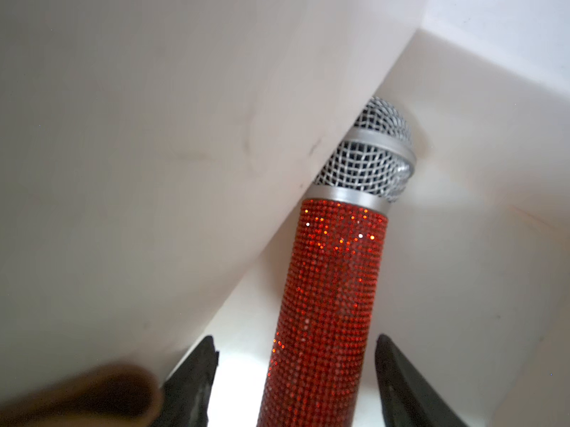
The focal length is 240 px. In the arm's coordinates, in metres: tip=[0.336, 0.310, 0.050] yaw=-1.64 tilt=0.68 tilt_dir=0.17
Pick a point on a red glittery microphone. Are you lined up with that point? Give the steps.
Red glittery microphone: at (333, 296)
Going straight down, the gripper lands at: (293, 348)
Gap right in the image ≈ 0.016 m
Gap up in the image ≈ 0.020 m
Image right, in the arm's axes = (cos(yaw), sin(yaw)) = (cos(-1.64), sin(-1.64)) = (-0.069, -0.998)
Image up, in the arm's axes = (-sin(yaw), cos(yaw)) = (0.998, -0.069)
Move = gap right · image right + gap up · image up = 0.016 · (-0.069, -0.998) + 0.020 · (0.998, -0.069) = (0.019, -0.017) m
Target = tip + move = (0.336, 0.310) + (0.019, -0.017) = (0.355, 0.293) m
Distance to move = √(0.019² + (-0.017)²) = 0.025 m
Lined up (within 0.02 m)? 0.025 ≥ 0.02, so no
